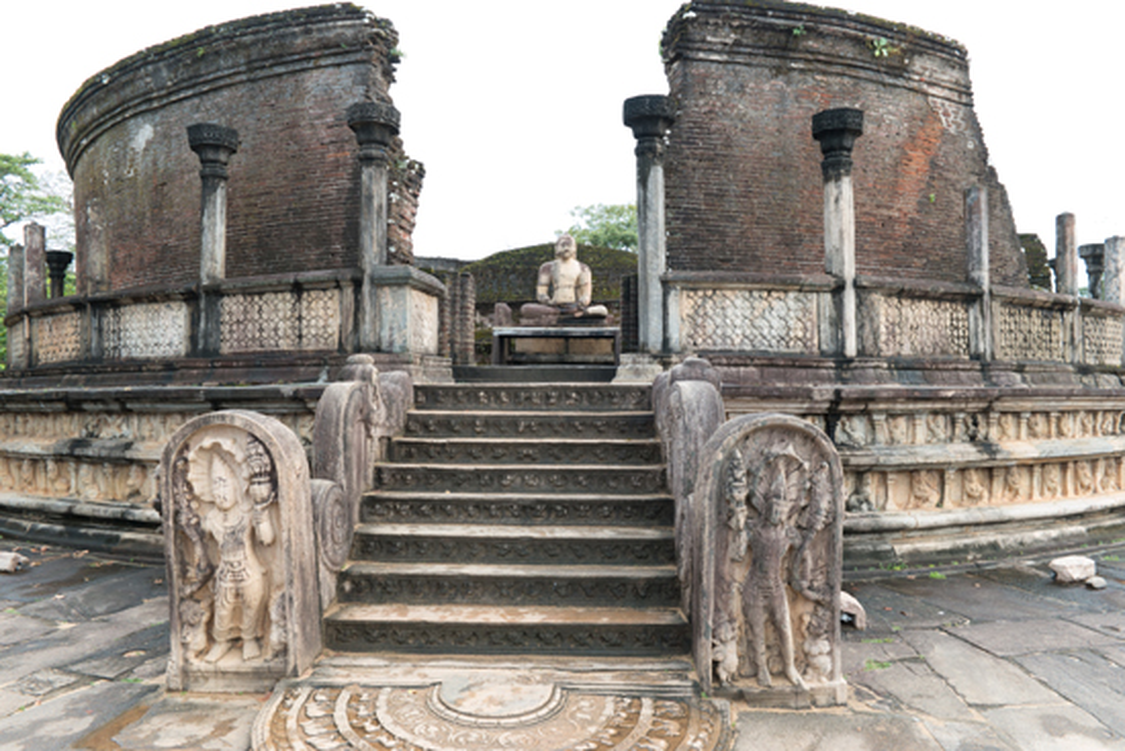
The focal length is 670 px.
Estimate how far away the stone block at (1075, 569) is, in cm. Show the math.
Opposite edges: (1049, 568), (1095, 565)
Physical size ≈ 35.2 cm
Size in the image = √((1095 - 1049)² + (568 - 565)²) = 46 px
Distance from the camera = focal length × physical size / size in the image = 670 × 35.2 / 46 = 512.7 cm
